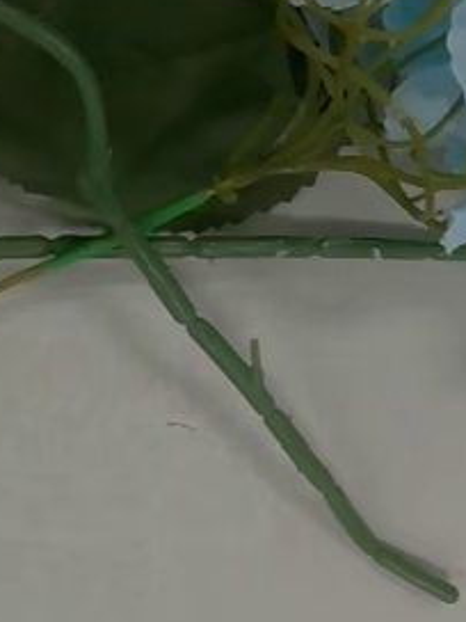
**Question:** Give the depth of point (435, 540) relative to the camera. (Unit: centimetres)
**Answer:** 26.7cm.

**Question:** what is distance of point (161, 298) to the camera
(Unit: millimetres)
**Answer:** Approximately 235mm.

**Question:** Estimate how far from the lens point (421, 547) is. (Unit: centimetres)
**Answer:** 26.7cm, roughly.

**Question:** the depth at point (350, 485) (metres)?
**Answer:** Around 0.258m.

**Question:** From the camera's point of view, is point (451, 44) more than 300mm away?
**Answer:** Nope

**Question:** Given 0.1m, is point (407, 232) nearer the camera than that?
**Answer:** Nope

